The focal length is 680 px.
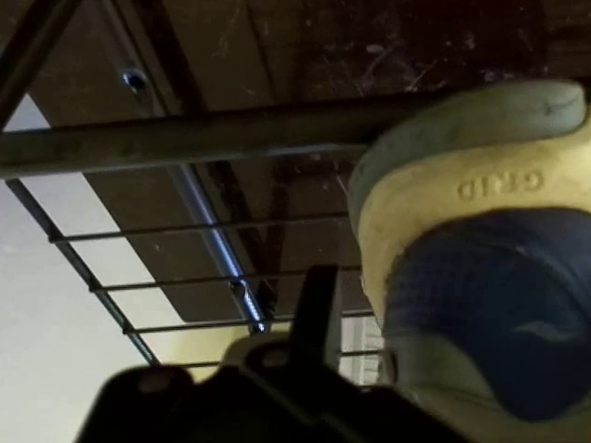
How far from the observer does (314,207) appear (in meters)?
0.438

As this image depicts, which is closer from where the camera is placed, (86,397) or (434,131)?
(434,131)

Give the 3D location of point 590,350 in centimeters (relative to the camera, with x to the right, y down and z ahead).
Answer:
(6.4, 2.8, 14.2)

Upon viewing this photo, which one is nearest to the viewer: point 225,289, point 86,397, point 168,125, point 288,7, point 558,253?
point 558,253

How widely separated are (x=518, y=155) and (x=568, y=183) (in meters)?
0.014

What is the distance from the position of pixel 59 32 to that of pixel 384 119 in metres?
0.151

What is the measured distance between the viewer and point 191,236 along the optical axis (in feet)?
1.520

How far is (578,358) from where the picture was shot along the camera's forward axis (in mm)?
142

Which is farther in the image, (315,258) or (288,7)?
(315,258)

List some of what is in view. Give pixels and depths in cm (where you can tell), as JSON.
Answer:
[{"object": "black-wire bottom shelf", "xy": [173, 145]}, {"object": "blue-grey low sneaker", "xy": [511, 273], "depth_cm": 15.3}]

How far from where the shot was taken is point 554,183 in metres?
0.161

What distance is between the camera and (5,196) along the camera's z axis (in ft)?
2.580

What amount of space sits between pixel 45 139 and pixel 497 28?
217 mm

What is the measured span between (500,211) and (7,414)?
2.409ft

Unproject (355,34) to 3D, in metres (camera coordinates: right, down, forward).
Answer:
(0.031, -0.095, 0.344)

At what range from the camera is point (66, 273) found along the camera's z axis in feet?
2.842

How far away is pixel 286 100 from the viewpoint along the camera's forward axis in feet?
1.259

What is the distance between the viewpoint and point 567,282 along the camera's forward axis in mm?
149
